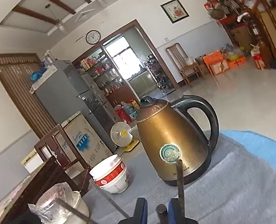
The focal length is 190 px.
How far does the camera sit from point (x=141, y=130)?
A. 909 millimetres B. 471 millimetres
B
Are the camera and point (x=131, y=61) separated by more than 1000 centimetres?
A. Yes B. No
B
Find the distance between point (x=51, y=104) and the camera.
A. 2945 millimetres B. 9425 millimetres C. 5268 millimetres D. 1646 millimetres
A
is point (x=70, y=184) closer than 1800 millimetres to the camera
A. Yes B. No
A
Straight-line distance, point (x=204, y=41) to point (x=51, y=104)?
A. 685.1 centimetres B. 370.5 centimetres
B
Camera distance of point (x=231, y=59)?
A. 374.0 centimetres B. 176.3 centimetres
A
